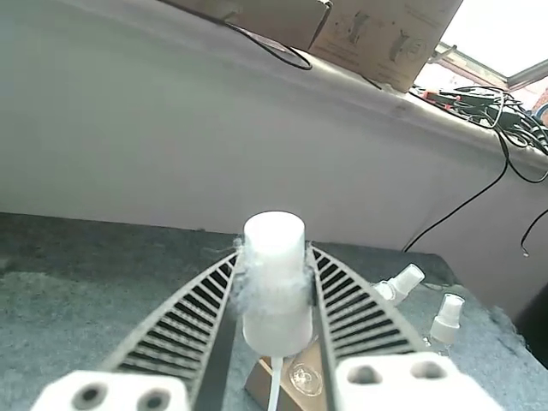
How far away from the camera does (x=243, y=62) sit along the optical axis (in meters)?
0.466

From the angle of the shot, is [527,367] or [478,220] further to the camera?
[478,220]

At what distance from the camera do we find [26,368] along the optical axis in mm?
310

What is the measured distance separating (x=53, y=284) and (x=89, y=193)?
15.0 cm

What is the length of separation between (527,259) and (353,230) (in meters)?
0.617

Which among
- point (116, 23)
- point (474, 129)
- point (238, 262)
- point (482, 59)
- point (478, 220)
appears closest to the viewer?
point (238, 262)

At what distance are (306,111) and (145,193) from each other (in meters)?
0.255

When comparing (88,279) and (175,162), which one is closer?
(88,279)

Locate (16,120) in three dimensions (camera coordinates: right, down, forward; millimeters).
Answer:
(-283, -93, 426)

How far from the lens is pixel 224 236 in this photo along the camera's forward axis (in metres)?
0.586

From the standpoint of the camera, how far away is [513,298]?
115.0 centimetres

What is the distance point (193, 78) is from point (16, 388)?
0.359 meters

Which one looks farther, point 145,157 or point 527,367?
point 527,367

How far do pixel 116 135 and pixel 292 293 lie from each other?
42.2 cm

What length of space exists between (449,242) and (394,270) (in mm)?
229

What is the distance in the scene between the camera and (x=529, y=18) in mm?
1348

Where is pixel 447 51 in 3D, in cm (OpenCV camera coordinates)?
(64.5, -57.1, 144.5)

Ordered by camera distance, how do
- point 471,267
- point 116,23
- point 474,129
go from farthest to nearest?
point 471,267 → point 474,129 → point 116,23

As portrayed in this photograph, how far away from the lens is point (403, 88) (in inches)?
25.47

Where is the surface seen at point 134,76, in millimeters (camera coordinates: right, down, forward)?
(-161, -149, 448)

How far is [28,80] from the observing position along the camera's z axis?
408 millimetres

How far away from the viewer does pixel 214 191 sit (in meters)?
0.572

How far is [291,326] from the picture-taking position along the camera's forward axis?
12.6cm
